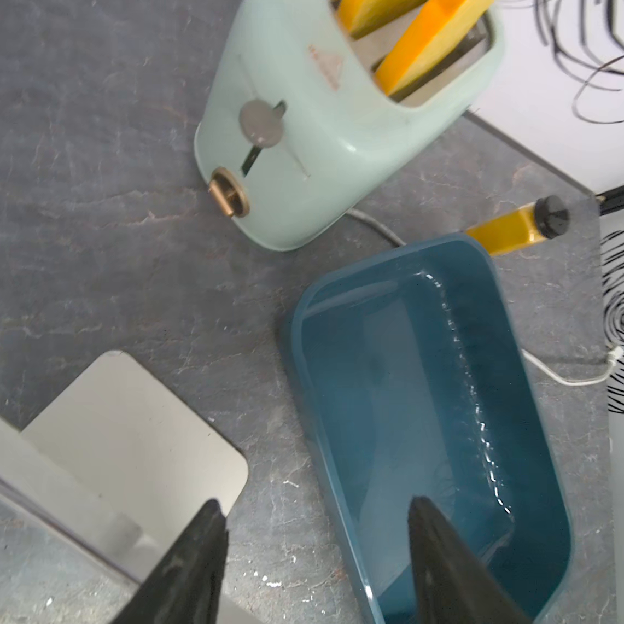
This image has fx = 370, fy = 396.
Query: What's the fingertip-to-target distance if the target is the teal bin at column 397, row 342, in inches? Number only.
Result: 12.3
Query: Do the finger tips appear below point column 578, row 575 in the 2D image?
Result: no
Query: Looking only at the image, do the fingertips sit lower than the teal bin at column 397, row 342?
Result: yes
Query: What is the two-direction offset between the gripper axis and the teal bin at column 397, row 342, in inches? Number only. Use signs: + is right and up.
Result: [3.5, -5.1]
